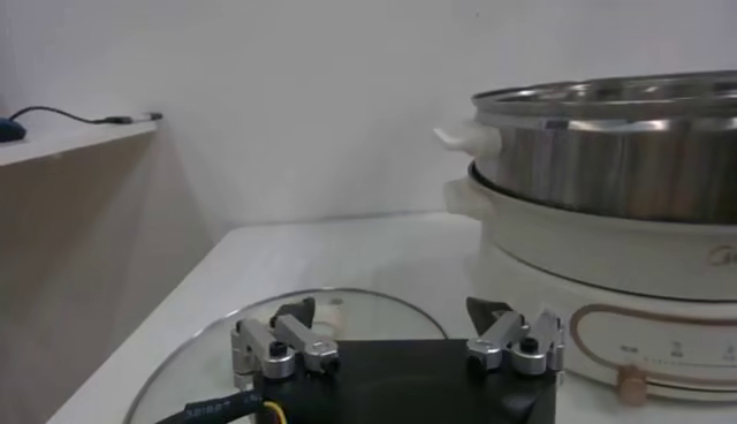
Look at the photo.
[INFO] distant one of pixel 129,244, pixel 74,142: Pixel 129,244
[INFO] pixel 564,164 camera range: 10 in
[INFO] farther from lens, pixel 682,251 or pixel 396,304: Pixel 396,304
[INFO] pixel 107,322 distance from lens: 31 in
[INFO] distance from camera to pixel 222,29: 24 in
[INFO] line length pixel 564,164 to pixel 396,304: 9 in
